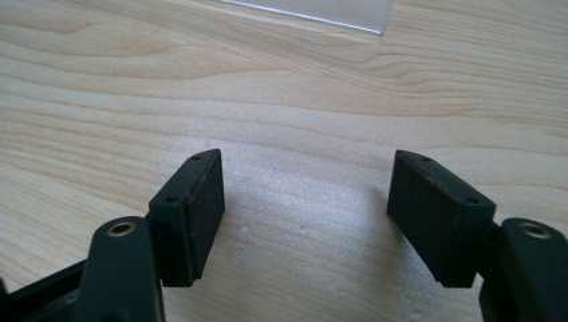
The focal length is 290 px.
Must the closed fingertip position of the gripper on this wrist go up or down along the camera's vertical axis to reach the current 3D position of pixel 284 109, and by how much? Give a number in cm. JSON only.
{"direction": "up", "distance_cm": 2.9}

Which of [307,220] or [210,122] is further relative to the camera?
[210,122]

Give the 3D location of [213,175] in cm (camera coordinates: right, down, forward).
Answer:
(-2.0, 0.4, 8.2)

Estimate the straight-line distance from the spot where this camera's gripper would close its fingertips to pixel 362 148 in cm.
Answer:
2.6

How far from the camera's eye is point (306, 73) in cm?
13.7

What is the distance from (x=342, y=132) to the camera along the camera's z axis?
121 millimetres

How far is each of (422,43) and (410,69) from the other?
0.02m

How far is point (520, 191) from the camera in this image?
0.359 ft

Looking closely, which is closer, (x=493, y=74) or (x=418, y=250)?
(x=418, y=250)

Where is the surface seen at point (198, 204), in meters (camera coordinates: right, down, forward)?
(-0.021, 0.011, 0.071)

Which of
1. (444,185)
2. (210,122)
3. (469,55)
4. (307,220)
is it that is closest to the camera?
(444,185)

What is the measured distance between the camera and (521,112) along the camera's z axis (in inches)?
5.03

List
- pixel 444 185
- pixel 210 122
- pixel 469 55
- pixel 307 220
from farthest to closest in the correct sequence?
1. pixel 469 55
2. pixel 210 122
3. pixel 307 220
4. pixel 444 185

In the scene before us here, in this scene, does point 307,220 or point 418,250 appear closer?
point 418,250

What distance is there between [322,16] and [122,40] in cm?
10.4

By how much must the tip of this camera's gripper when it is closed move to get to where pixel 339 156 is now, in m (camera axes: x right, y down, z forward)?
(0.013, -0.008, 0.004)

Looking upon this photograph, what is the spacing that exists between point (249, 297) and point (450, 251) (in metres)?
0.06

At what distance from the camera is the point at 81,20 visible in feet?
0.52

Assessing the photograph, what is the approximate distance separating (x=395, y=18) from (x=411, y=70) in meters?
0.04

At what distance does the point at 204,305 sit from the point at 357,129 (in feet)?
0.28

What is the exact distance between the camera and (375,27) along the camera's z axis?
15.0 centimetres

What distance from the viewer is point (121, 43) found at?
0.484 feet

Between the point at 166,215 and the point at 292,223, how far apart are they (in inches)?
1.97

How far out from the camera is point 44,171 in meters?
0.11

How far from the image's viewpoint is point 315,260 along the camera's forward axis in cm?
9.7

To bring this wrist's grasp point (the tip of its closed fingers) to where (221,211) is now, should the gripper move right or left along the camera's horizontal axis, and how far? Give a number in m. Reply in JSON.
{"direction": "left", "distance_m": 0.030}

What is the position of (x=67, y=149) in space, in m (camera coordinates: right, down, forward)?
(-0.088, -0.005, 0.117)
